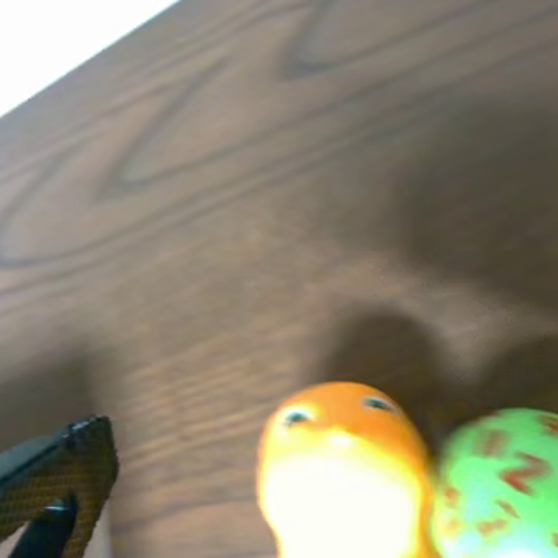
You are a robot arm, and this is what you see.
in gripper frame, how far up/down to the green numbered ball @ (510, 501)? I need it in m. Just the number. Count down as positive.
0.042
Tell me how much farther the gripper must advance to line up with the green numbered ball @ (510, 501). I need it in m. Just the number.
0.028
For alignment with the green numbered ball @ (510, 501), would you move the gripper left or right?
right
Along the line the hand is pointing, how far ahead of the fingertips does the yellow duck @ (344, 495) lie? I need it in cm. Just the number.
4.1
